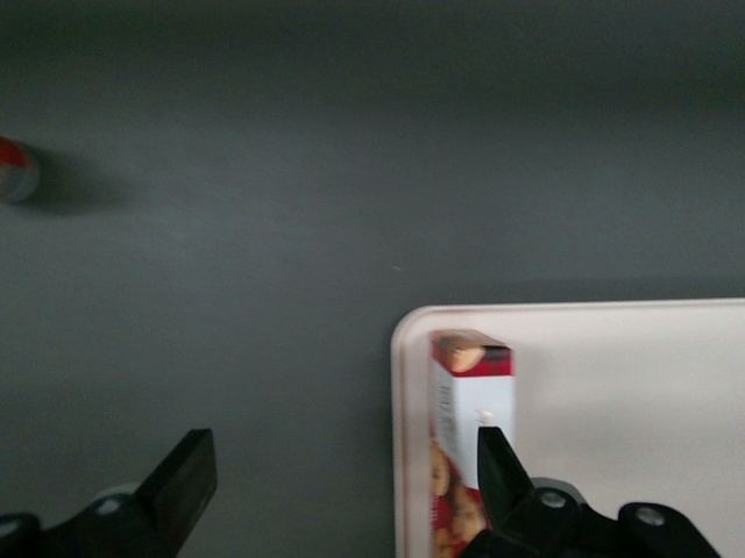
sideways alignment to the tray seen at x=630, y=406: Right by 25.0cm.
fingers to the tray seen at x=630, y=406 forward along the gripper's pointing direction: 23.8cm.
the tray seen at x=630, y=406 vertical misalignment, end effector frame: Down by 10.1cm.
